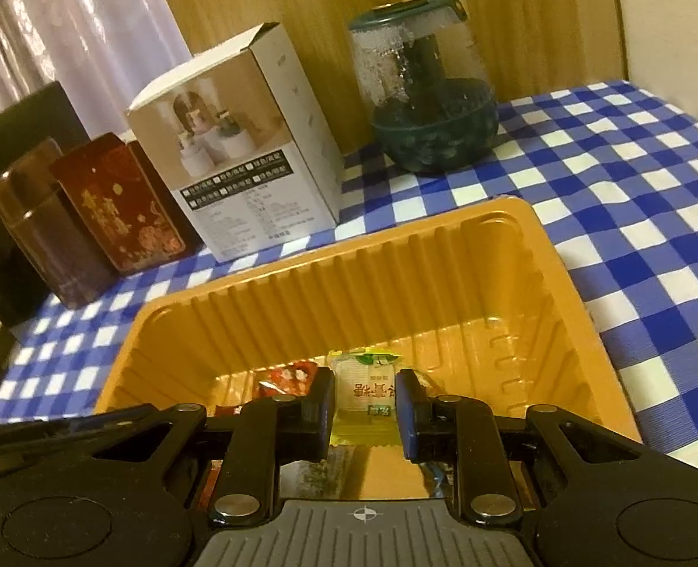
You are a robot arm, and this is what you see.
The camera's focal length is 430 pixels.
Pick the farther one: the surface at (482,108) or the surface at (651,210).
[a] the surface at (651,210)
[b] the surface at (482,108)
[b]

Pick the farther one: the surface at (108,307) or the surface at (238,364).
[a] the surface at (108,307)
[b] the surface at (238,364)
[a]

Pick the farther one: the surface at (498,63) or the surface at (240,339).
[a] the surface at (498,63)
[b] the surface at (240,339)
[a]

